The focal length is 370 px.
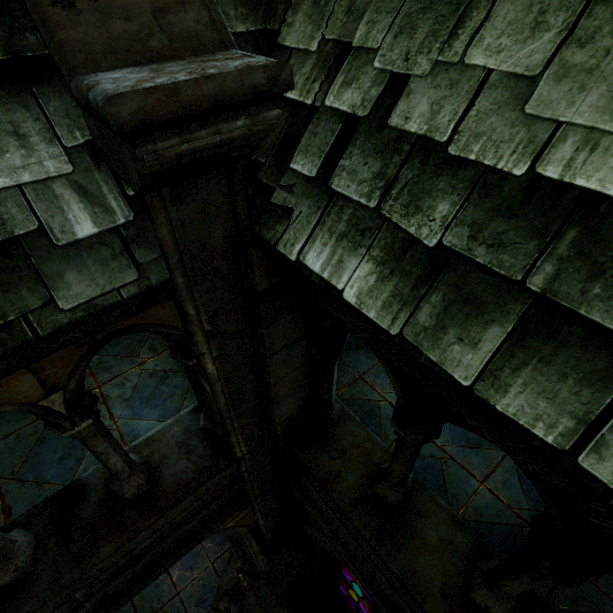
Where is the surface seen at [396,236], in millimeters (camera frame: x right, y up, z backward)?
(400, 314, -1640)

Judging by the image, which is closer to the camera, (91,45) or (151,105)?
(151,105)

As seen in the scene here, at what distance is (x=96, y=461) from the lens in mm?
4579

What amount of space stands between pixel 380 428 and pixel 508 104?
4087 mm

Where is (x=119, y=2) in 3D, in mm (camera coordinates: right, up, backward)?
(-707, 1147, -1355)

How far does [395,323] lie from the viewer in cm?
159

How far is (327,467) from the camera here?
3.57 m

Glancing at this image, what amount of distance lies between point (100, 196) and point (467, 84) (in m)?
1.79

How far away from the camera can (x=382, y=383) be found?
5243 mm

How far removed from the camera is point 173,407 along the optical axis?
510 cm

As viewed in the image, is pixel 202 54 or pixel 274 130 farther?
pixel 274 130

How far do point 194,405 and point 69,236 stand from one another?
8.77ft

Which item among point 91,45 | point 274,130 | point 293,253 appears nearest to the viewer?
point 91,45

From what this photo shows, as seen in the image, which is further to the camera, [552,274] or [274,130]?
[274,130]

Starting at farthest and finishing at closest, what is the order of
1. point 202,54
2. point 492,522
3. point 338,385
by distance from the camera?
1. point 338,385
2. point 492,522
3. point 202,54

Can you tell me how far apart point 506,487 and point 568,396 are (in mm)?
3727

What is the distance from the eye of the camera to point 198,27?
4.90 ft

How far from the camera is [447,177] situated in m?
1.53

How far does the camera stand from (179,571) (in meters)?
8.12

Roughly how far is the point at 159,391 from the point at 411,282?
15.4ft

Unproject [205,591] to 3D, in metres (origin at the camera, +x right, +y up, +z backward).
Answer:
(-2.14, -6.01, -7.87)

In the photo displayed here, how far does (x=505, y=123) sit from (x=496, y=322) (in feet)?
2.53

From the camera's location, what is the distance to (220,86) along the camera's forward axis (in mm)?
1255
